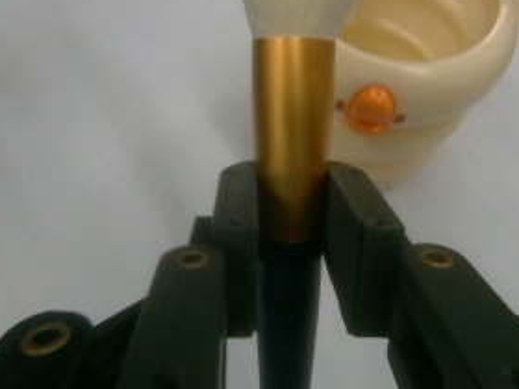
1. Pulled directly away from the camera, would the small orange knob at (371, 108) lead the way ahead of the makeup brush at (291, 112)?
Yes.
2. From the camera's view, to catch the makeup brush at (291, 112) before it topples sideways into the small orange knob at (371, 108), put the support on its right or left side?
Right.
